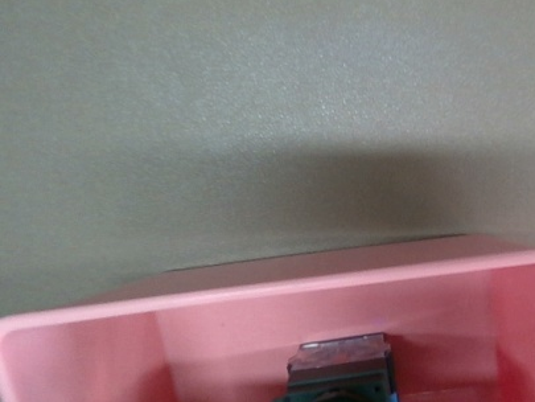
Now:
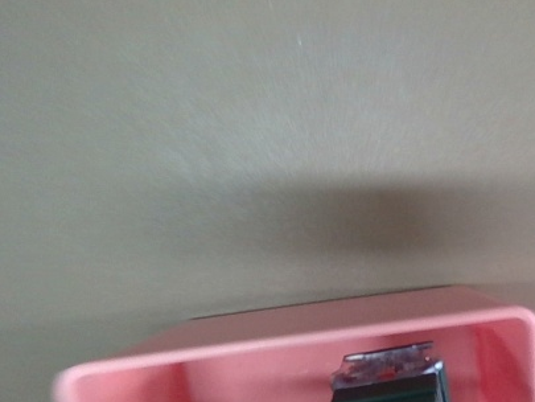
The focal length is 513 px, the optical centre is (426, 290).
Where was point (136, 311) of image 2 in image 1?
[100, 261]
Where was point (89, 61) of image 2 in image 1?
out of view
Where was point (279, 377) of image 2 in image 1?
[268, 339]
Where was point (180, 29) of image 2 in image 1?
out of view
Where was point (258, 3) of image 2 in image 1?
out of view
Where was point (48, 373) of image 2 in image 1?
out of view
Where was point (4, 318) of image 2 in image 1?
out of view
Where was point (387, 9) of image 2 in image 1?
out of view
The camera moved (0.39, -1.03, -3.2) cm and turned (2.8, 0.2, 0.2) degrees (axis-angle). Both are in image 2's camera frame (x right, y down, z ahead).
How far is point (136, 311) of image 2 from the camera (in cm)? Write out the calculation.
Match in image 1: (100, 261)
Lens distortion: small
Corrected for the turn = (100, 261) rotated by (-2.8, -0.2, -0.2) degrees = (98, 287)
Parallax in x = 98 - 136 = -38 px
Pixels from centre = 98 - 426 = -328 px
Depth = (focal length * move right - pixels from centre * move ahead) / parallax = (513 * 0.39 - (-328) * (-3.2)) / (-38) = (200.07 - 1049.6) / (-38) = -849.53 / (-38) = 22.4 cm
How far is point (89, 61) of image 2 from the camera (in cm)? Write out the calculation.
Match in image 1: out of view, so can't triangulate
Depth: about 19.7 cm
